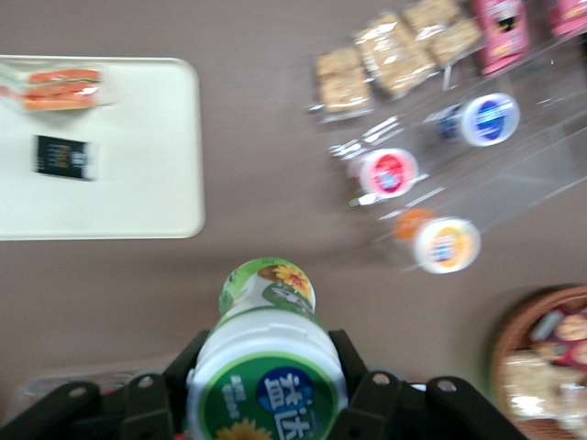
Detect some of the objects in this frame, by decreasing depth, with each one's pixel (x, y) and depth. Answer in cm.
- clear wrapped snack: [530, 386]; 59.9 cm
- brown wicker basket: [512, 335]; 58.3 cm
- white tray: [149, 184]; 54.1 cm
- black packet: [55, 157]; 50.3 cm
- clear wrapped snack: [390, 51]; 49.5 cm
- clear wrapped snack: [441, 27]; 48.6 cm
- clear wrapped snack: [345, 92]; 48.3 cm
- pink snack package: [503, 24]; 46.7 cm
- packaged sandwich: [27, 86]; 42.1 cm
- white lidded cup: [382, 172]; 38.9 cm
- white lidded cup: [488, 120]; 38.5 cm
- white lidded cup: [441, 245]; 34.3 cm
- white lidded cup: [269, 369]; 11.2 cm

